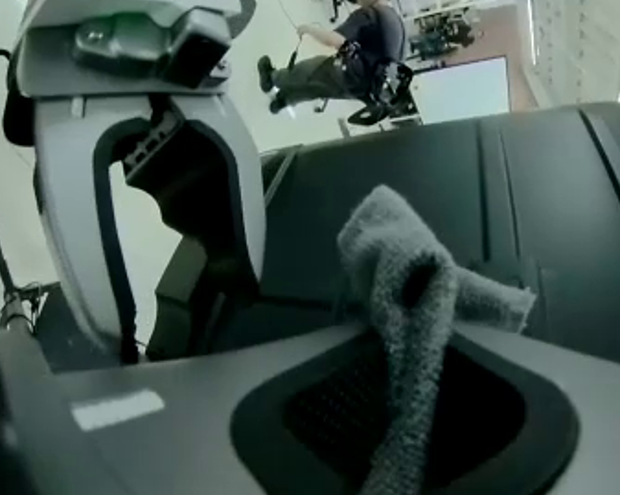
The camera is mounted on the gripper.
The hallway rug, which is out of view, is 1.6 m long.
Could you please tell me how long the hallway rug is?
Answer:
1.6 m
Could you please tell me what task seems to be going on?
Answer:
Handling a piece of fabric
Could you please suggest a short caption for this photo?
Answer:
Robot's wrist view of a fuzzy grey cloth
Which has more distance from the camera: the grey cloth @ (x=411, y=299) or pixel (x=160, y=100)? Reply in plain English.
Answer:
The more distant is pixel (x=160, y=100).
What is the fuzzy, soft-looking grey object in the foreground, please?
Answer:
A cloth
